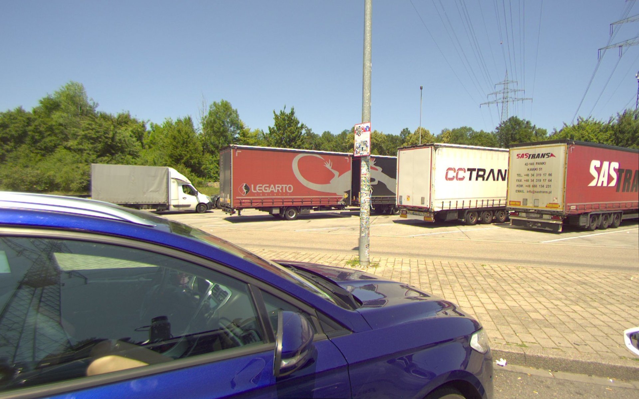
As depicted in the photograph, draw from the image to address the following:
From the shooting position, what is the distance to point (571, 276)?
584 cm

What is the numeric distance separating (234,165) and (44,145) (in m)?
35.7

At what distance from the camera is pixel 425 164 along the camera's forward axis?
52.4ft

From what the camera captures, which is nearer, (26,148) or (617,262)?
(617,262)

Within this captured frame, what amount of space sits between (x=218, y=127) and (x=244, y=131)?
3527 millimetres

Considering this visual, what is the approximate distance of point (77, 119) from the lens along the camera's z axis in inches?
1409

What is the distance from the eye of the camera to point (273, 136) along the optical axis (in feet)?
153

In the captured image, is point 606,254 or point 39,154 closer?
point 606,254

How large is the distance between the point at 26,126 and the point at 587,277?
50811 mm

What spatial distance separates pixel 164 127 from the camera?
4194 centimetres

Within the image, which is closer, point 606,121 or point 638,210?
point 638,210

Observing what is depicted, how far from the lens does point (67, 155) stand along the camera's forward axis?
3500cm

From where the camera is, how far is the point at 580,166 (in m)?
15.0

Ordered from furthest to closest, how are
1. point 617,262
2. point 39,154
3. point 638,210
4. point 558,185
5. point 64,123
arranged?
point 64,123 > point 39,154 > point 638,210 > point 558,185 > point 617,262

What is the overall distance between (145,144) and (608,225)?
153ft

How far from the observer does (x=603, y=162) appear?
52.8ft

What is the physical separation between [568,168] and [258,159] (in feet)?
48.5

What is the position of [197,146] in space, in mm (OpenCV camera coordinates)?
(-14478, -6208, 38114)

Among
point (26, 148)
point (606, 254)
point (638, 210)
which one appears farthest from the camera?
point (26, 148)

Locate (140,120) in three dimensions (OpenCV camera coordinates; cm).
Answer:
(-2524, -1097, 4570)

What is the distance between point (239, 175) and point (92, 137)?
29341 millimetres

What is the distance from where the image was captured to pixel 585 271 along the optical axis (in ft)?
20.3

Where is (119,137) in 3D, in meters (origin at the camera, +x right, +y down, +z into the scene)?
(-22.98, -7.02, 37.19)
